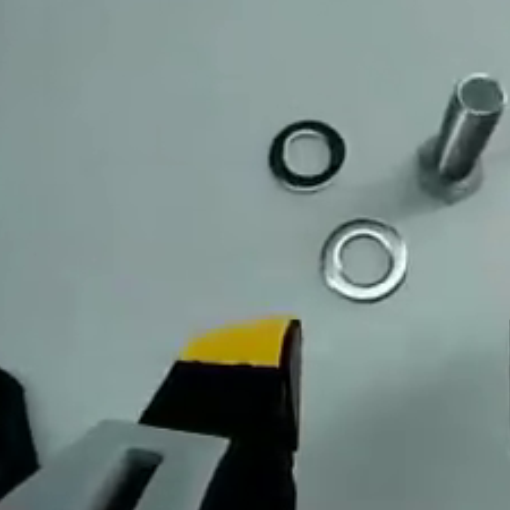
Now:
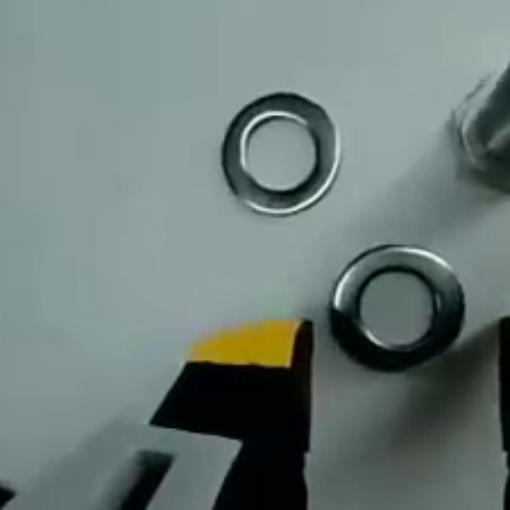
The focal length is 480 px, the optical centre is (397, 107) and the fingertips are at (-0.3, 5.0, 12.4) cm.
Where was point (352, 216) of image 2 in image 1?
[347, 198]
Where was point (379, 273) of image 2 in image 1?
[356, 237]
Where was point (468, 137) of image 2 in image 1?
[426, 159]
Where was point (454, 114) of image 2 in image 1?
[420, 147]
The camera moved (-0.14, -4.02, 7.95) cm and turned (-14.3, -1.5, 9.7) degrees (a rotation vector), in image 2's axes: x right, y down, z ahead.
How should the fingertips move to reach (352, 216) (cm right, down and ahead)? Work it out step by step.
Match in image 1: (347, 198)
Lens distortion: small
Corrected for the turn = (347, 198) rotated by (14.3, 1.5, -9.7) degrees = (366, 83)
Shift in y = 83 − 216 = -133 px
Pixels from centre = 83 − 107 = -24 px
Depth = (focal length × move down − pixels from centre × move ahead) ÷ shift = (480 × (-4.02) − (-24) × 7.95) ÷ (-133) = (-1929.6 − (-190.8)) ÷ (-133) = -1738.8 ÷ (-133) = 13.1 cm
Right of the camera = (x − centre x) × depth ÷ focal length = (352 − 397) × 13.1 ÷ 480 = -1.2 cm
Down from the camera = (y − centre y) × depth ÷ focal length = (216 − 107) × 13.1 ÷ 480 = 3.0 cm
Offset = (right, down, depth) − fingertips = (-1.2, 3.0, 13.1) − (-0.3, 5.0, 12.4) = (-0.9, -2.0, 0.7) cm
If I closed now, would that point be between the fingertips? no
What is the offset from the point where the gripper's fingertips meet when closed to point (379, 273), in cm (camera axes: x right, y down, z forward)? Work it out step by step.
Match in image 1: (356, 237)
Lens distortion: small
Corrected for the turn = (356, 237) rotated by (14.3, 1.5, -9.7) degrees = (382, 118)
Shift in y = 118 − 273 = -155 px
Pixels from centre = 118 − 107 = 11 px
Depth = (focal length × move down − pixels from centre × move ahead) ÷ shift = (480 × (-4.02) − 11 × 7.95) ÷ (-155) = (-1929.6 − 87.45) ÷ (-155) = -2017.05 ÷ (-155) = 13.0 cm
Right of the camera ≈ -0.5 cm
Down from the camera ≈ 4.7 cm
Offset = (right, down, depth) − fingertips = (-0.5, 4.7, 13.0) − (-0.3, 5.0, 12.4) = (-0.2, -0.3, 0.6) cm
If I closed now, would that point be between the fingertips? maybe
